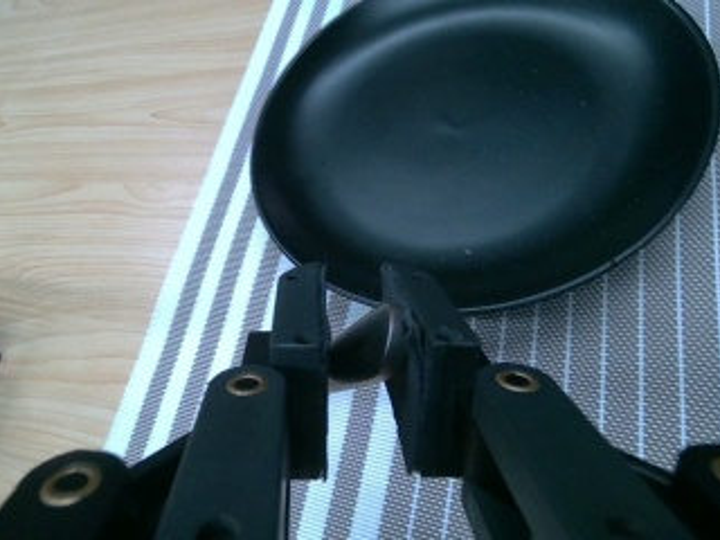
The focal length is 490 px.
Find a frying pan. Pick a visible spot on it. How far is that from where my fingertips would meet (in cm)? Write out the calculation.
Where the fingertips would meet: pixel (350, 298), depth ≈ 11.2 cm
Frying pan: pixel (487, 133), depth ≈ 24.7 cm
Ahead = object depth − fingertip depth = 24.7 − 11.2 = 13.5 cm
Right of the fingertips ≈ 8.0 cm
Down from the fingertips ≈ -7.5 cm
Straight-line distance = √(ahead² + right² + down²) = √(13.5² + 8.0² + (-7.5)²) = 17.4 cm
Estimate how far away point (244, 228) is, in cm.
28.6
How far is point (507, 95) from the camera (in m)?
0.252
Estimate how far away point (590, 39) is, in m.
0.243
